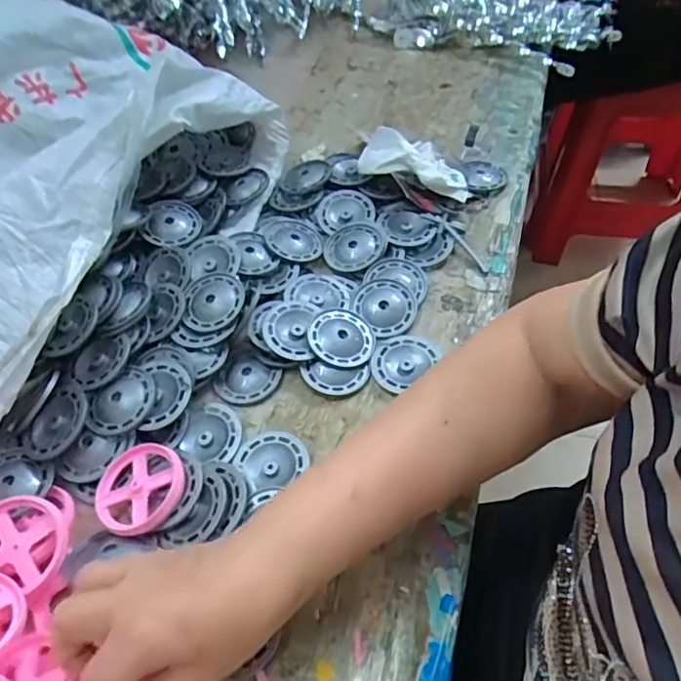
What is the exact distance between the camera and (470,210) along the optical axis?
1.827 ft

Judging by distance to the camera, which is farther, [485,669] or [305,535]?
[485,669]

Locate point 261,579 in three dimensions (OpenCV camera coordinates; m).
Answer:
(-0.040, 0.121, 0.283)

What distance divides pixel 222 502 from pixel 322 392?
117 mm

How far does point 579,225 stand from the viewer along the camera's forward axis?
117.3cm

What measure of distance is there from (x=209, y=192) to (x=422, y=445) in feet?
1.230

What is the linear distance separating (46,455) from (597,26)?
81.2cm

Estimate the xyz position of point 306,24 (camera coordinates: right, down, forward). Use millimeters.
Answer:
(-48, -447, 788)

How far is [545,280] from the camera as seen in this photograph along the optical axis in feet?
4.290

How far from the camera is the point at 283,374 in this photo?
18.29 inches

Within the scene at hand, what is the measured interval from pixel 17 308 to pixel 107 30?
30.5 cm

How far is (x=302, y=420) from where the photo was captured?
440mm

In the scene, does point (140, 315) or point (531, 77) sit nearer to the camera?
point (140, 315)

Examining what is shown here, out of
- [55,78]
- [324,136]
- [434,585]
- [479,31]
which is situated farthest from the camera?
[479,31]

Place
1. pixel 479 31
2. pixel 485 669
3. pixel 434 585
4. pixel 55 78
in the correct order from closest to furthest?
1. pixel 434 585
2. pixel 485 669
3. pixel 55 78
4. pixel 479 31

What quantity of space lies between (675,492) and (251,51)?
30.07 inches

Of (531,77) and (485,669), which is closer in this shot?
(485,669)

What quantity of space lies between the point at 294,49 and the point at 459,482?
66.3 centimetres

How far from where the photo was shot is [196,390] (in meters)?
0.454

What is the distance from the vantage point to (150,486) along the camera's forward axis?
0.390 meters

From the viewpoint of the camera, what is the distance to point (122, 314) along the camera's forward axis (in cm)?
46.8

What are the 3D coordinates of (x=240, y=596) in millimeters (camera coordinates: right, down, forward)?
(-50, 129, 279)

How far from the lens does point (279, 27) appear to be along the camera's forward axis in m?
0.770
